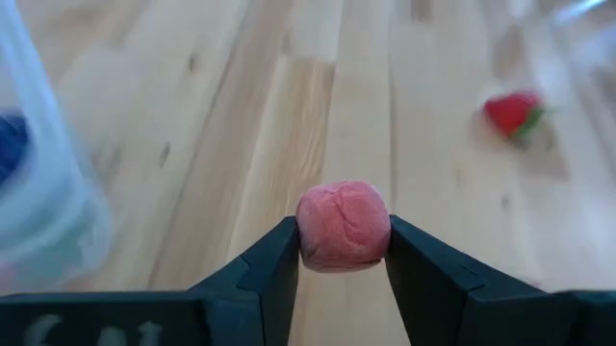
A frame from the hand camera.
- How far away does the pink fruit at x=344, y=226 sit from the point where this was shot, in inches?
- 3.7 inches
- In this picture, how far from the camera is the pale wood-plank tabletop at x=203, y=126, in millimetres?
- 197 millimetres
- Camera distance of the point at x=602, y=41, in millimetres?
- 313 millimetres
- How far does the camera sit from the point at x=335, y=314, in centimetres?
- 15.3 centimetres
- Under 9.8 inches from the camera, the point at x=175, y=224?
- Yes
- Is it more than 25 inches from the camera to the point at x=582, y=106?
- No
